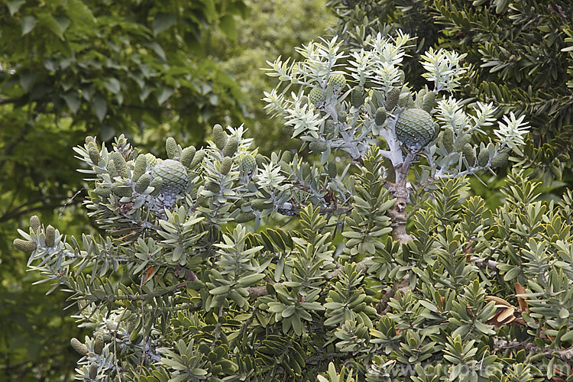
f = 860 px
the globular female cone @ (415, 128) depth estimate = 137 cm
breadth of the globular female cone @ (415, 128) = 7 cm
